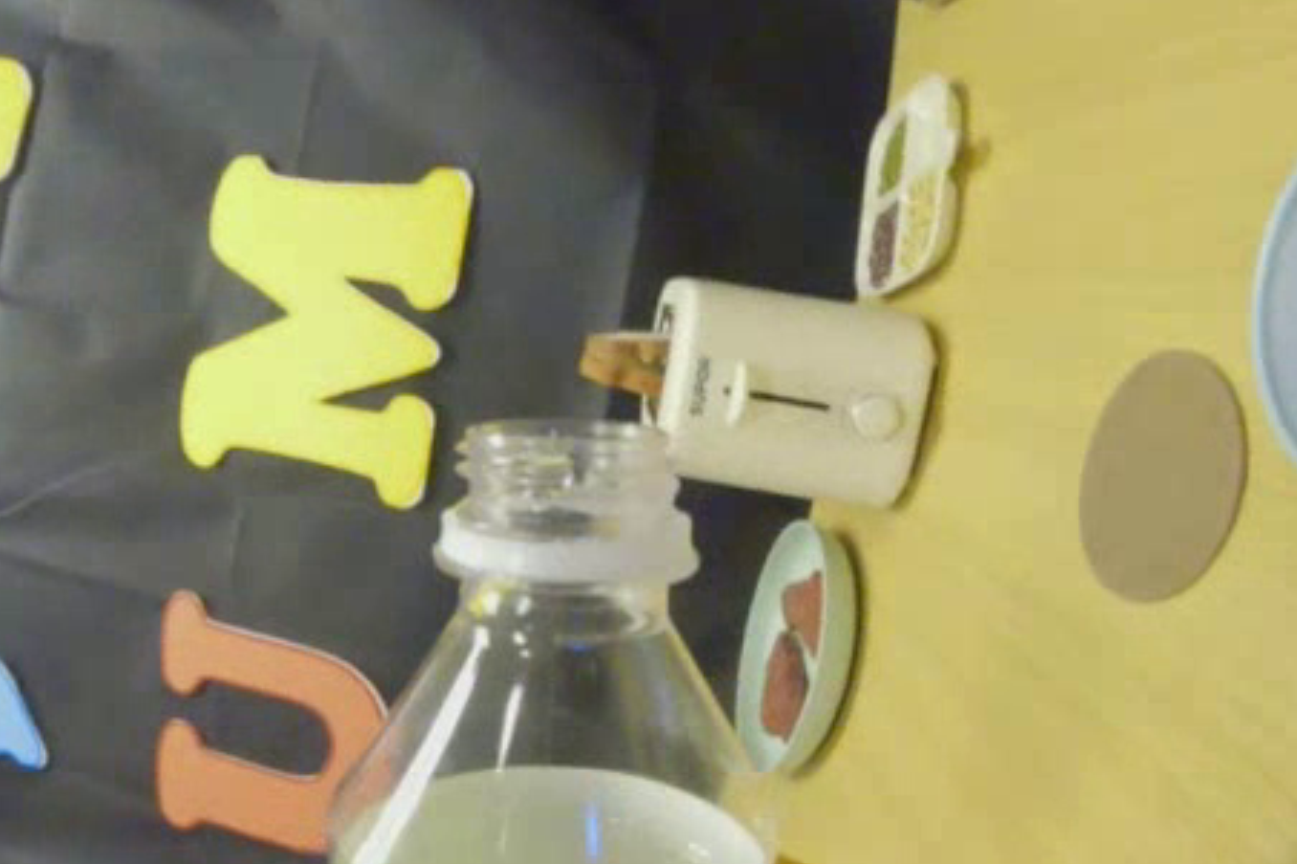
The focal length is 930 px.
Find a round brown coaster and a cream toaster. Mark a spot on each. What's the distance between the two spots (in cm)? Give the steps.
Round brown coaster: pixel (1166, 475), depth ≈ 30.4 cm
Cream toaster: pixel (796, 394), depth ≈ 49.9 cm
Difference across the image ≈ 11.8 cm
Depth difference = 49.9 - 30.4 = 19.5 cm
Distance = √(difference across the image² + depth difference²) = √(11.8² + 19.5²) = 22.8 cm
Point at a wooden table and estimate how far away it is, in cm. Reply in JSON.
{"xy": [1275, 819], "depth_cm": 19.7}
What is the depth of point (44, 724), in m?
0.993
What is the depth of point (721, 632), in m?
0.839
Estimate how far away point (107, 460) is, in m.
0.935
